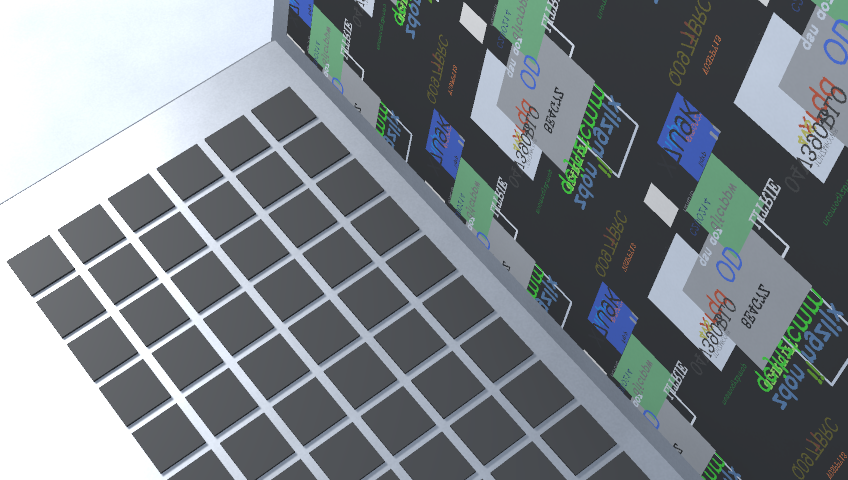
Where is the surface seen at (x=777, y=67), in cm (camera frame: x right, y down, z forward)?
(7.8, -3.8, 32.3)

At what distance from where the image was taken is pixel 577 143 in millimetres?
394

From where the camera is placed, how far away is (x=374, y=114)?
1.564ft

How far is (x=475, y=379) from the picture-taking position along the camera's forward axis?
44.1cm

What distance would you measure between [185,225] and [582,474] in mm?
151

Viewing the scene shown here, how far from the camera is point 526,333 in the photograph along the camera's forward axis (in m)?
0.450

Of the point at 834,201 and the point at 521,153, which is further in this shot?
the point at 521,153

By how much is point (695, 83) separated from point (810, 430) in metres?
0.094

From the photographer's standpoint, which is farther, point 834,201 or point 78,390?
point 78,390

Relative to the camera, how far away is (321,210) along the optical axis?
47.4 cm

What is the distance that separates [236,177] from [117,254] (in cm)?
4.7

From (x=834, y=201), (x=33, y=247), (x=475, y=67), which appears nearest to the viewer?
(x=834, y=201)

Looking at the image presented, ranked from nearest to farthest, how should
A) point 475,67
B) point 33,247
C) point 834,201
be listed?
point 834,201, point 475,67, point 33,247

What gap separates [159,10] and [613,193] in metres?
0.219

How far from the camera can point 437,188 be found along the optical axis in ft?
1.524

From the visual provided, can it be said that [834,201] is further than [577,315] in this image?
No

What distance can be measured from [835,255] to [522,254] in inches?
4.93

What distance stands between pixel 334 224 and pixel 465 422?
82mm

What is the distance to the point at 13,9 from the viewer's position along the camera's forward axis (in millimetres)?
538

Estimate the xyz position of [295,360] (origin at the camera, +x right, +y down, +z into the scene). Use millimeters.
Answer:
(-39, 37, 446)

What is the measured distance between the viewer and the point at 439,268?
461 mm

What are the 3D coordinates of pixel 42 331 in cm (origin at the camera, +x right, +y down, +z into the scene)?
(-11.9, 2.9, 45.4)

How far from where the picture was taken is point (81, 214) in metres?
0.476
